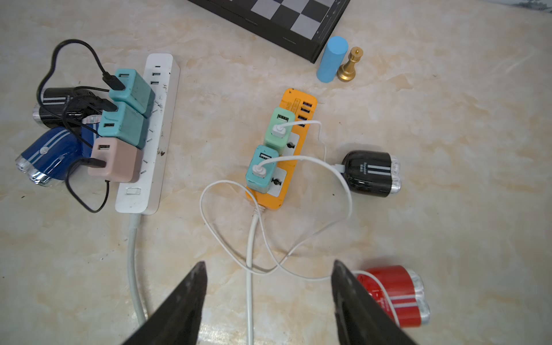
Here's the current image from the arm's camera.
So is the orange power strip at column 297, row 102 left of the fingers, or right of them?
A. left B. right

B

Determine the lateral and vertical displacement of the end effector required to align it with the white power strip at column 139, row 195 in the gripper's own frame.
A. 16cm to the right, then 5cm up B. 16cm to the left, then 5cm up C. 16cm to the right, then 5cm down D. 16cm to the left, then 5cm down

D

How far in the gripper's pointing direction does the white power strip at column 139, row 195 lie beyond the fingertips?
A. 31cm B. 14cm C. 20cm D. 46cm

B

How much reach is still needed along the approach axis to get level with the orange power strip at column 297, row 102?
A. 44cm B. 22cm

B

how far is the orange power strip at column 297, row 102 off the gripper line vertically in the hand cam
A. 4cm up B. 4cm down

A

